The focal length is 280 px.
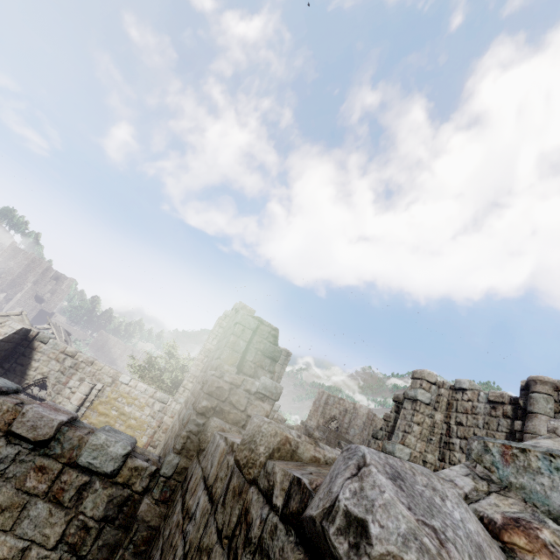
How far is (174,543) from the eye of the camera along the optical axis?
3.13m

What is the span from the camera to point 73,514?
14.0 ft

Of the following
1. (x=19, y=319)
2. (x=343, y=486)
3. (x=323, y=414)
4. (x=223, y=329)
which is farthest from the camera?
(x=323, y=414)

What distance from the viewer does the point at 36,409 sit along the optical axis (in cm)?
445

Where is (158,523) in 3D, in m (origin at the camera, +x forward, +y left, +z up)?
(4.32, 1.87, -3.76)

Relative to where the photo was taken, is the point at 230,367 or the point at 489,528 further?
the point at 230,367

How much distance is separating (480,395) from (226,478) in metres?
11.8

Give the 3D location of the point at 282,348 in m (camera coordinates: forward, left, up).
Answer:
(20.38, -0.16, -5.00)

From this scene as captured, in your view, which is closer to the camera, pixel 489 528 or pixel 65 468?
pixel 489 528

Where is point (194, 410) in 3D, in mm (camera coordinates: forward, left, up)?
(4988, 1520, -2330)

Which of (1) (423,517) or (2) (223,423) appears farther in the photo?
(2) (223,423)

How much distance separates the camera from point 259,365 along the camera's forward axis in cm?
1012

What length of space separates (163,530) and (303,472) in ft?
11.9

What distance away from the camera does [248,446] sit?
2385 mm

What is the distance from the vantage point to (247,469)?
2.14 metres

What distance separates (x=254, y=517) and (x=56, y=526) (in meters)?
4.47

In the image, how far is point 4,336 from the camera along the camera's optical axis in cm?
1418

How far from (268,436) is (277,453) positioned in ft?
0.49

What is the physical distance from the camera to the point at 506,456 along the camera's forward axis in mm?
1832

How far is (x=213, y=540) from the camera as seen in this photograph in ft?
7.33

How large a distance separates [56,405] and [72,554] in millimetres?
2234

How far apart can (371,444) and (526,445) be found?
14.8 meters

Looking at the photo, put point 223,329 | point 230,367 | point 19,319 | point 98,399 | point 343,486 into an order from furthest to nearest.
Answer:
point 19,319, point 98,399, point 223,329, point 230,367, point 343,486
